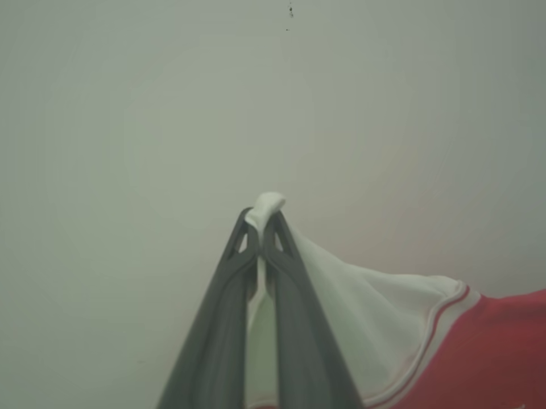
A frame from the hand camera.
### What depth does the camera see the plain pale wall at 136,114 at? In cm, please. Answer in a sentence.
I'd estimate 26.9 cm.

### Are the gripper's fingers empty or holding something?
Holding a pinch of fabric

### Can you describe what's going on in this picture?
A dark grey gripper reaches up from the bottom and pinches the tip of a white piece of fabric, pulling it into a peak. The fabric continues to the right, where a curved trim separates the white part from a red part. The rest of the view is a plain, pale surface.

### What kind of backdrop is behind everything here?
There is a plain, pale greenish-grey surface with a few tiny dark specks near the top.

